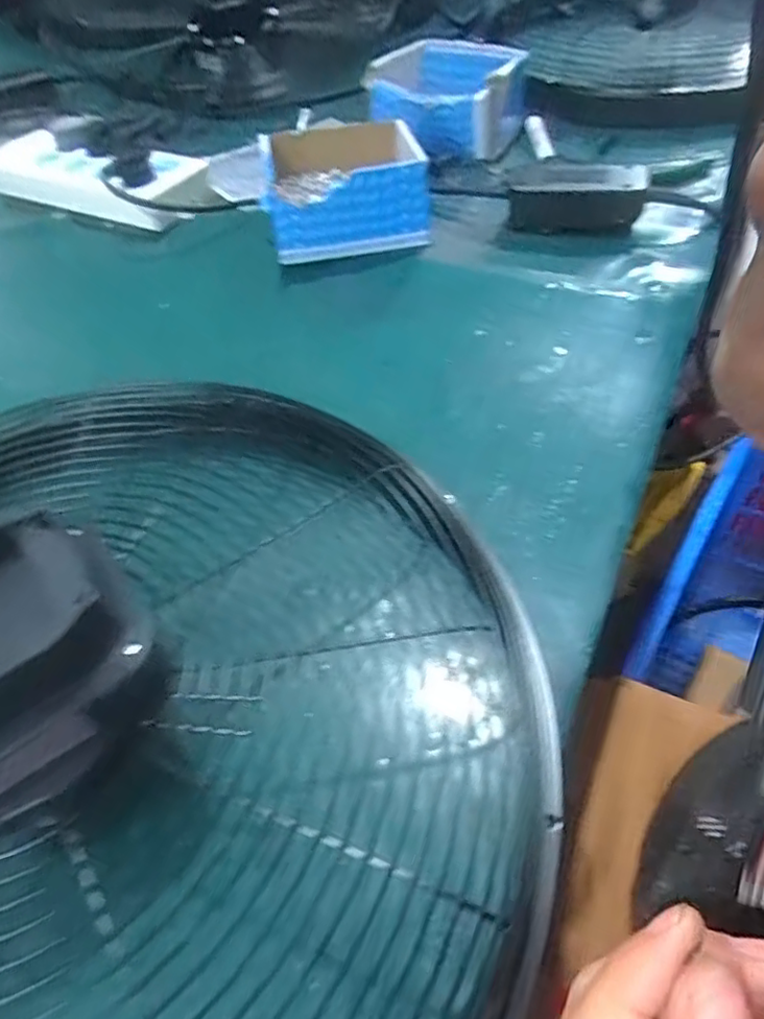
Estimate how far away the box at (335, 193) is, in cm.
58.0
